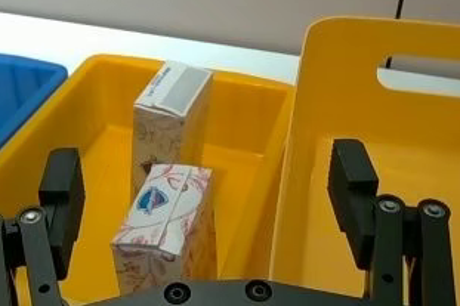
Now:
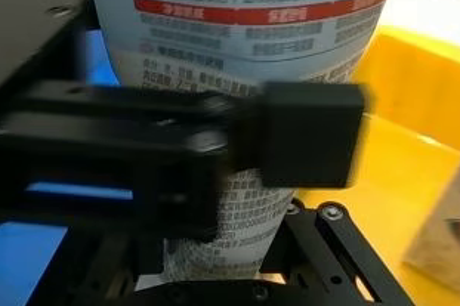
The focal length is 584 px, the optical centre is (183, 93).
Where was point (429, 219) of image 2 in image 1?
[132, 170]
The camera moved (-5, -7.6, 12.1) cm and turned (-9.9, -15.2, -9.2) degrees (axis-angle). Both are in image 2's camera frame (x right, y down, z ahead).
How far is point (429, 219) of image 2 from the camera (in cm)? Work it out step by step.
In image 1: (132, 170)
Lens distortion: small
With the camera's turn undone = (132, 170) rotated by (9.9, 15.2, 9.2) degrees = (284, 72)
Disparity in y = 72 − 219 = -147 px
Pixels from centre = 72 − 93 = -21 px
Depth = (focal length × move down − pixels from centre × move ahead) ÷ disparity = (584 × (-7.6) − (-21) × 12.1) ÷ (-147) = (-4438.4 − (-254.1)) ÷ (-147) = -4184.3 ÷ (-147) = 28.5 cm
